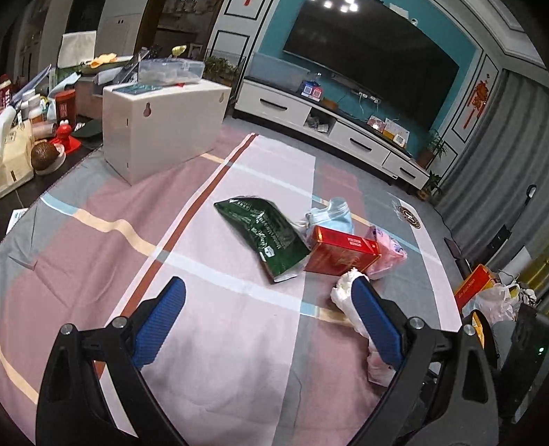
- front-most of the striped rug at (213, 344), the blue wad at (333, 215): striped rug
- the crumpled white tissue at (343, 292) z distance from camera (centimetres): 21
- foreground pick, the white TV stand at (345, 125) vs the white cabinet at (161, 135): white cabinet
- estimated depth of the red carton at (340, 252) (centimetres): 22
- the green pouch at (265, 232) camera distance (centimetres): 23
